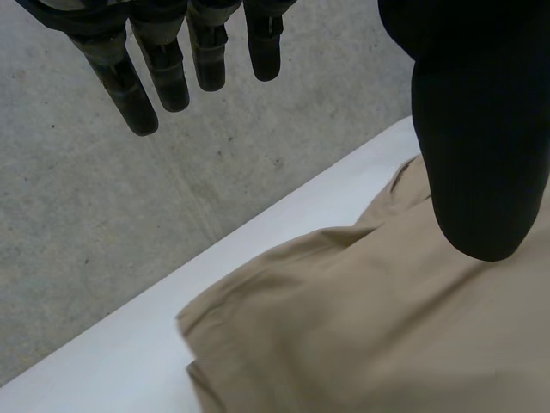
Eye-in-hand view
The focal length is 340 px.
Could you figure out which of the surface at (58, 200) and the surface at (246, 150) is farther away? Return JSON. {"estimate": "surface at (246, 150)"}
Could you figure out which of the surface at (43, 193) and the surface at (194, 198) is farther away? Return JSON. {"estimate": "surface at (194, 198)"}
Tell me how far into the scene the surface at (325, 209) sits, measured from the camera. (in cm) Return JSON. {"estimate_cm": 54.0}
Is the gap between the camera and the surface at (108, 175) smaller than 32 cm? Return JSON. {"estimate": false}
I'd like the distance from the camera to the surface at (135, 60). (in cm) Return JSON. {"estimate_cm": 60.6}
Please determine how far apart the surface at (58, 200) and the surface at (325, 209) are. (in cm) Return JSON. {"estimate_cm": 43.6}
